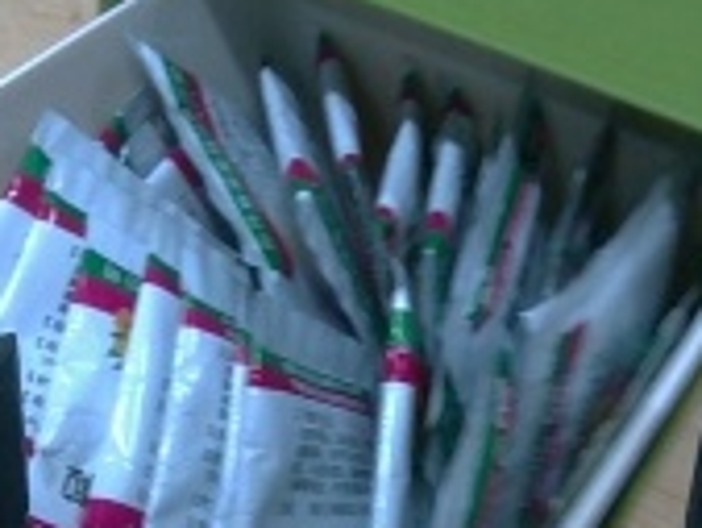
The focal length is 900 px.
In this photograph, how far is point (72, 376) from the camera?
0.541ft

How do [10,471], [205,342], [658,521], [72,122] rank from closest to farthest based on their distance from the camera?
[10,471], [205,342], [72,122], [658,521]

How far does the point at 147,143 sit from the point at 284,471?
94 millimetres

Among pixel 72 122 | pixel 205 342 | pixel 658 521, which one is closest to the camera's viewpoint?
pixel 205 342

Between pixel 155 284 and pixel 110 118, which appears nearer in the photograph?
pixel 155 284

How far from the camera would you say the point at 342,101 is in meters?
0.21

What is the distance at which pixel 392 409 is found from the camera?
6.15 inches

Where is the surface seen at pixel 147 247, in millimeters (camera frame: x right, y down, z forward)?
(-44, -3, 192)

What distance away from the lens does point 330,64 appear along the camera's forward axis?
8.85 inches

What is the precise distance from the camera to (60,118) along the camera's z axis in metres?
0.19

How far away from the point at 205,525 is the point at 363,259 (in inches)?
2.43

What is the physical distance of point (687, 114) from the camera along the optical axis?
15.2 centimetres

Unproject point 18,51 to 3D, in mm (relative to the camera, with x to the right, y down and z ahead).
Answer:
(-147, -93, 395)

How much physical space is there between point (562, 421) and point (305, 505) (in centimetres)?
5.0

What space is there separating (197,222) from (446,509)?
9.6cm

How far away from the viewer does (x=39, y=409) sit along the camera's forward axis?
163mm

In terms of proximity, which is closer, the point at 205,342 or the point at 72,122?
the point at 205,342

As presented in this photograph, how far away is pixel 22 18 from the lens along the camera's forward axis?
41.4cm

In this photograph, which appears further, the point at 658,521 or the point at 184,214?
the point at 658,521

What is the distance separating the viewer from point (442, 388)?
162mm

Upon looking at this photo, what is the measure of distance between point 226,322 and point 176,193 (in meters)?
0.05

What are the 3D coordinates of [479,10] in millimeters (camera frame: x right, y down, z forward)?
(23, -47, 177)

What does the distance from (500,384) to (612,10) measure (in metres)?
0.08
